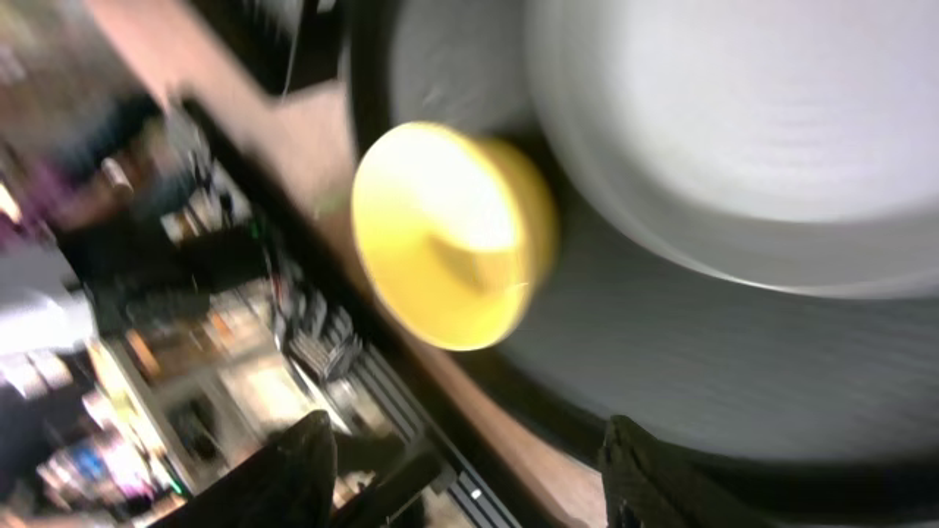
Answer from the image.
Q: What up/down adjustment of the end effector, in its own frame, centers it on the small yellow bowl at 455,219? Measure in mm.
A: Down by 28 mm.
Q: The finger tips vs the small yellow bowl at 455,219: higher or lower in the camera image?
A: Lower.
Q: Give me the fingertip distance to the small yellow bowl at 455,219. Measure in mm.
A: 214 mm.
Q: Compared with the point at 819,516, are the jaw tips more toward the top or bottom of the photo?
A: Top.
